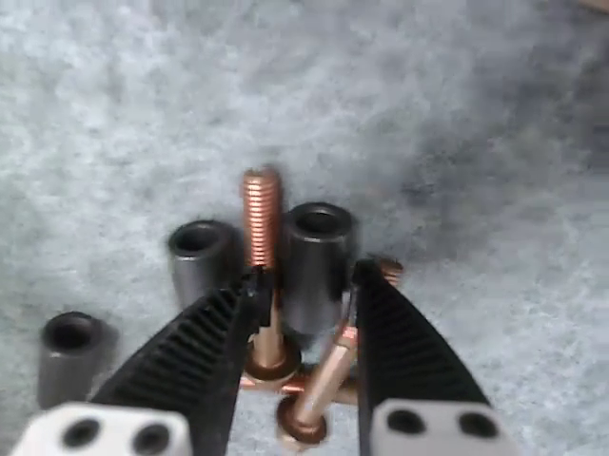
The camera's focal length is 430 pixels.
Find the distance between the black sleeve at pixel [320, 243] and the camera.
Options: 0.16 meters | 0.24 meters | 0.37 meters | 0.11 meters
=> 0.11 meters
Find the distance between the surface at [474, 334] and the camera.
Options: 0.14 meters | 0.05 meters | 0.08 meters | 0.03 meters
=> 0.14 meters
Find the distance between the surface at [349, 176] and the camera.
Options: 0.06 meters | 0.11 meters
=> 0.11 meters
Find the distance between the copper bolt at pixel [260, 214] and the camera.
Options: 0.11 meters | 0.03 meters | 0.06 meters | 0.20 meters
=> 0.11 meters
